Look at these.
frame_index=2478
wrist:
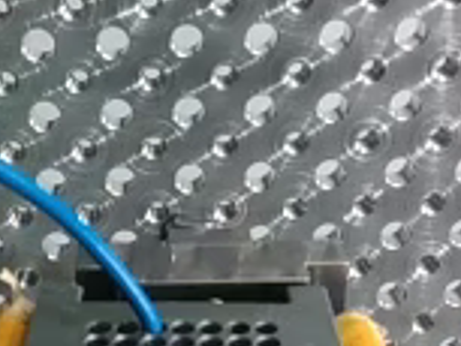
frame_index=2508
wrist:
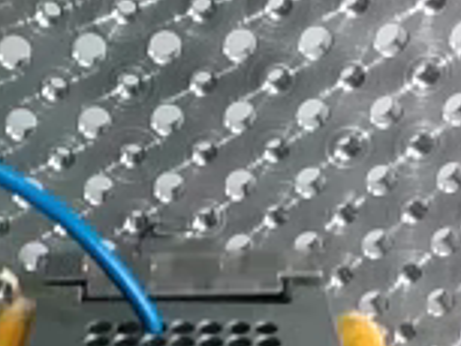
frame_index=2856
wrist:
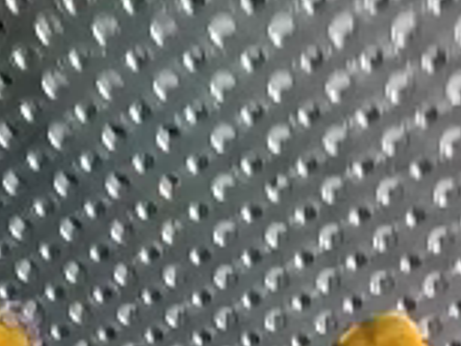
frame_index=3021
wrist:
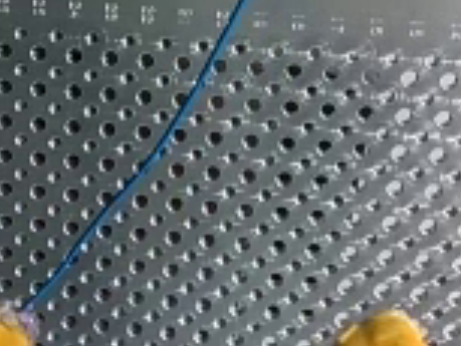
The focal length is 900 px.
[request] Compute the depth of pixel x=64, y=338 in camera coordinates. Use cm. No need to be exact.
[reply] 54
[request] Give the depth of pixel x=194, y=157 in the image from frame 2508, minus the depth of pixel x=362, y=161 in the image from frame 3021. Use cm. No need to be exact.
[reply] -24
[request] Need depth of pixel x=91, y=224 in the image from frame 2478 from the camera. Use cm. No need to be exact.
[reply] 26
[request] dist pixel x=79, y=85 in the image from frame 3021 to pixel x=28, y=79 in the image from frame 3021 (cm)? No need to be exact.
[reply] 3
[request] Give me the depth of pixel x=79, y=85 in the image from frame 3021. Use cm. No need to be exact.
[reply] 50
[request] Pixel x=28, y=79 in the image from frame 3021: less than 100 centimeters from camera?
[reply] Yes.
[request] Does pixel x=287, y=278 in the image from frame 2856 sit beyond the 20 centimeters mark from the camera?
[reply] Yes.
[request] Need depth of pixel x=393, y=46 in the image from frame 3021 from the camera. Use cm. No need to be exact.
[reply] 48
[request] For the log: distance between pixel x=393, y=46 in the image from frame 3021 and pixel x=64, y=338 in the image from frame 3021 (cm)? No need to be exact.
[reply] 25
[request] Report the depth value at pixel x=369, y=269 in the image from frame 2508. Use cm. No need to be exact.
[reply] 27
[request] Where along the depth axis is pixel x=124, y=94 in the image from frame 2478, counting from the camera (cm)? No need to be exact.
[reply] 25
